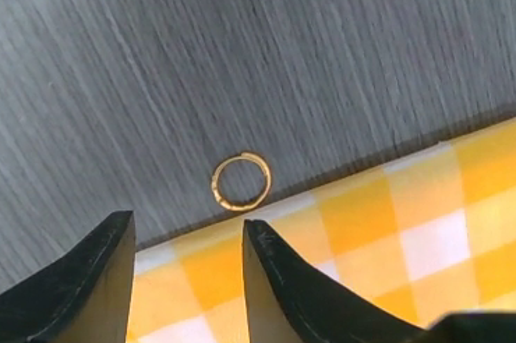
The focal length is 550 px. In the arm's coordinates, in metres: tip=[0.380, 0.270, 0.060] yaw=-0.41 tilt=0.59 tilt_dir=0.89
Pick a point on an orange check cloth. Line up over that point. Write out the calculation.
Orange check cloth: pixel (505, 218)
Going straight down, the gripper lands at: (166, 179)
Gap right in the image ≈ 0.128 m
Gap up in the image ≈ -0.019 m
Image right, in the arm's axes = (cos(yaw), sin(yaw)) = (cos(-0.41), sin(-0.41)) = (0.917, -0.399)
Image up, in the arm's axes = (-sin(yaw), cos(yaw)) = (0.399, 0.917)
Move = gap right * image right + gap up * image up = 0.128 * (0.917, -0.399) + (-0.019) * (0.399, 0.917) = (0.110, -0.068) m
New position = tip + move = (0.380, 0.270) + (0.110, -0.068) = (0.490, 0.202) m
Length of the move = sqrt(0.110^2 + (-0.068)^2) = 0.129 m
Already lined up (within 0.02 m)? 0.129 >= 0.02, so no
